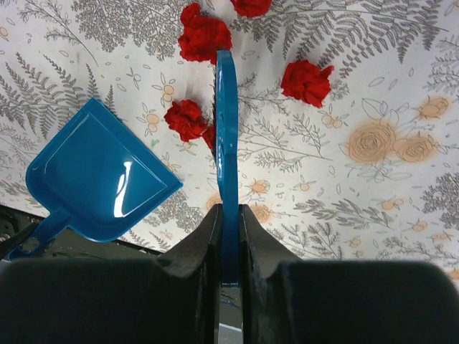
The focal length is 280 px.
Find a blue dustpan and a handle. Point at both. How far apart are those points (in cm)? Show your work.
Blue dustpan: at (97, 180), depth ~ 30.8 cm
Handle: at (54, 223), depth ~ 29.4 cm
Gap in the image plane ~ 6.0 cm
Depth gap = 30.8 - 29.4 = 1.4 cm
Distance = sqrt(gap in the image plane**2 + depth gap**2) = sqrt(6.0**2 + 1.4**2) = 6.2 cm
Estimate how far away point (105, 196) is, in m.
0.315
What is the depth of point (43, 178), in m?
0.291
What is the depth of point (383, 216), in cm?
30.3
